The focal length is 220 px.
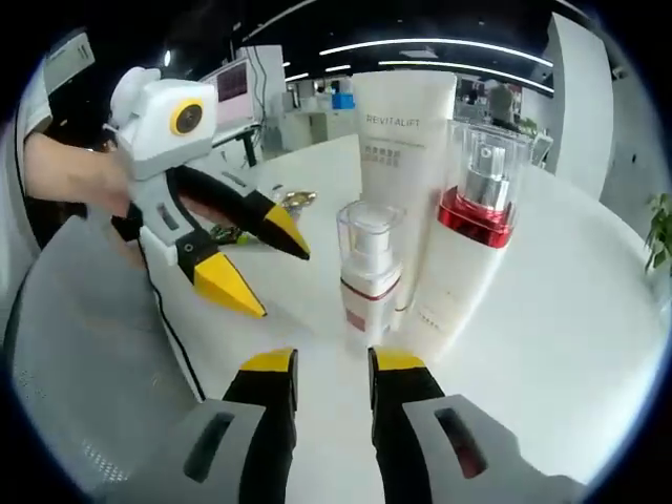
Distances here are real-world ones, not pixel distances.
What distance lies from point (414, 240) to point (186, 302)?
255 millimetres

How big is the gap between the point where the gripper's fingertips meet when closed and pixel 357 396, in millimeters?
53

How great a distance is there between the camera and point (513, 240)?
25.6cm

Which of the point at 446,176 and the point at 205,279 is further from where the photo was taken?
the point at 205,279

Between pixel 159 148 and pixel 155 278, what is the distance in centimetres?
24.9

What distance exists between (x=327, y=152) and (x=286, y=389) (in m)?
0.702

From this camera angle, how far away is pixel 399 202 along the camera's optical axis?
0.112m

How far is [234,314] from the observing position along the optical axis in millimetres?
209

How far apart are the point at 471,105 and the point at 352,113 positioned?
8.291ft

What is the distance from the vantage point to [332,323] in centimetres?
19.4

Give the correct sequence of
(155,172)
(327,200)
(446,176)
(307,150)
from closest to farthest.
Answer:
(446,176) < (155,172) < (327,200) < (307,150)

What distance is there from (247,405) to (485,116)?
4.561m

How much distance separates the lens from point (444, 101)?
71mm

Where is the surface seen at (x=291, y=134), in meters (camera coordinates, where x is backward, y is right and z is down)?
(-3.322, -0.692, -1.983)

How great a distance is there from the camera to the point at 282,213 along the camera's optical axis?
0.577 ft

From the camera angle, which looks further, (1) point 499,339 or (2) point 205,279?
(1) point 499,339

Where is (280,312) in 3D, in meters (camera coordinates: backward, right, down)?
(-0.208, -0.051, 0.058)

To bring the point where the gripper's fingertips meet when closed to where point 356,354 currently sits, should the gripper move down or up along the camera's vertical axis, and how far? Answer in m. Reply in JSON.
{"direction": "down", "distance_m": 0.028}

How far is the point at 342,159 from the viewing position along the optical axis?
23.30 inches

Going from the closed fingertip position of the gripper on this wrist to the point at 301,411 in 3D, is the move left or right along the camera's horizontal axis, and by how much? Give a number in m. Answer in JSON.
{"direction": "left", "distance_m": 0.034}

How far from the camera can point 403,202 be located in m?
0.111

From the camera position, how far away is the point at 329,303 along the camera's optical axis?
0.213 meters

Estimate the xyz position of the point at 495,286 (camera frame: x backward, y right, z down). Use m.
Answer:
(-0.201, 0.184, 0.037)

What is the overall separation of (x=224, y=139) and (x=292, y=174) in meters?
0.244

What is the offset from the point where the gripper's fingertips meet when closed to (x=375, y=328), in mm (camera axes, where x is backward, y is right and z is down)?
(-5, 15, -8)

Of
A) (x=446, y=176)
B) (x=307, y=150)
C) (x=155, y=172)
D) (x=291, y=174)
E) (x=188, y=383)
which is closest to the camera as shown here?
(x=446, y=176)

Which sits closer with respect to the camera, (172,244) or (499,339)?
(172,244)
